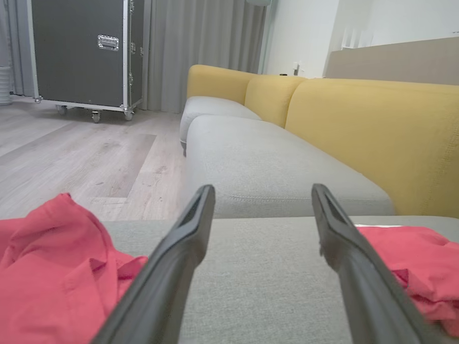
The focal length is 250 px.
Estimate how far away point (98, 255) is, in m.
0.197
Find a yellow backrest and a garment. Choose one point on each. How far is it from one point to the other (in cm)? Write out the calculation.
Yellow backrest: at (426, 137), depth ≈ 69.9 cm
Garment: at (458, 295), depth ≈ 20.6 cm
Difference across the image ≈ 36.7 cm
Depth difference = 69.9 − 20.6 = 49.3 cm
Total distance = √(difference across the image² + depth difference²) = √(36.7² + 49.3²) = 61.5 cm
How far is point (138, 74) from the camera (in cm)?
262.8
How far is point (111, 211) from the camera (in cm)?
99.6
